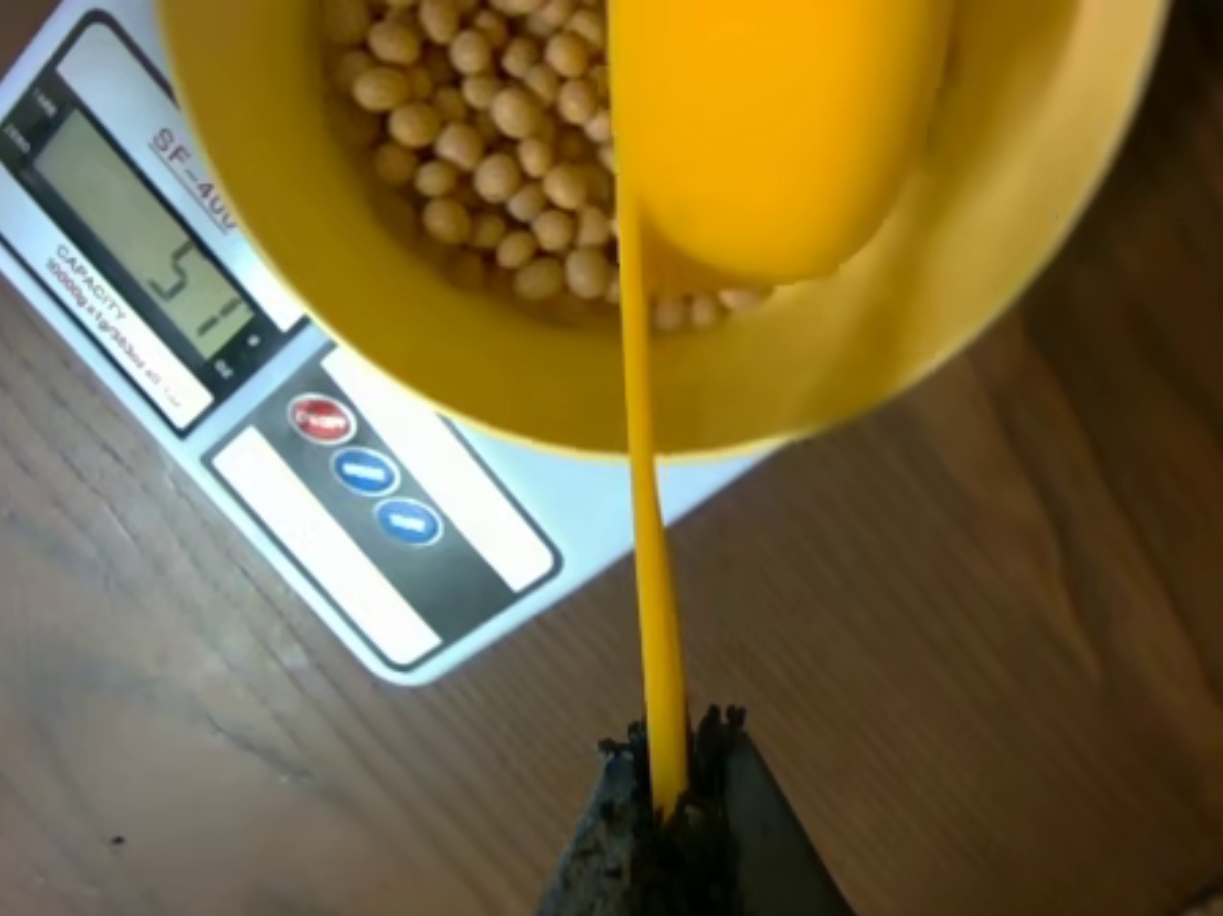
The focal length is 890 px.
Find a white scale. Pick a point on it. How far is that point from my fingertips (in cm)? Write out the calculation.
Where the fingertips would meet: pixel (653, 815), depth ≈ 9.5 cm
White scale: pixel (429, 525), depth ≈ 19.5 cm
Forward = object depth - fingertip depth = 19.5 - 9.5 = 10.0 cm
Right of the fingertips ≈ -4.9 cm
Down from the fingertips ≈ -2.7 cm
Distance = √(forward² + right² + down²) = √(10.0² + (-4.9)² + (-2.7)²) = 11.5 cm
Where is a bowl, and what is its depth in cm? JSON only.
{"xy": [769, 374], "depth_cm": 13.2}
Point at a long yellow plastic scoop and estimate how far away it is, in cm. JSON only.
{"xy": [769, 91], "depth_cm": 10.3}
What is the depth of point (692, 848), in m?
0.069
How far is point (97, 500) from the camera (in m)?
0.220
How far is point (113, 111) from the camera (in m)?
0.172
